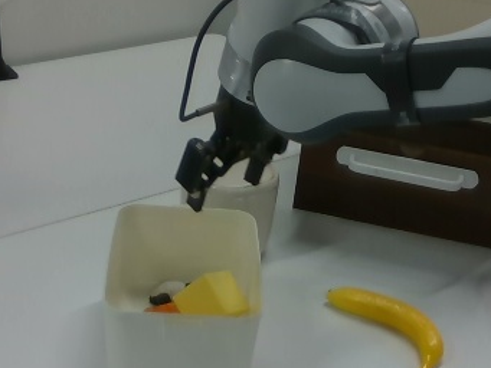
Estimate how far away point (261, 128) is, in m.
0.91
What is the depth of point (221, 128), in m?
0.93
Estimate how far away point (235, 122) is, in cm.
91.0
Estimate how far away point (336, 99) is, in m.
0.71
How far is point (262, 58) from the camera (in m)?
0.73
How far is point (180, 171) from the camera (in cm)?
95.2
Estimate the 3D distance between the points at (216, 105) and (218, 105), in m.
0.003
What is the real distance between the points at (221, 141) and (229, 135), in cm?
1.7
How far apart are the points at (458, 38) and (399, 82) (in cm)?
5.4
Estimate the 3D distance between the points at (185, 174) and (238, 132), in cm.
8.2
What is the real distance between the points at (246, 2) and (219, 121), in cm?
14.9
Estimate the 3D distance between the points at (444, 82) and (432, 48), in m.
0.03
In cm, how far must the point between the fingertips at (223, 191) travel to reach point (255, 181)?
4.4
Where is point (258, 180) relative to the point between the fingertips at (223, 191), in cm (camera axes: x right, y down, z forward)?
4.1, -1.5, 1.4
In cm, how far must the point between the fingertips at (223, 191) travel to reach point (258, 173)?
4.7
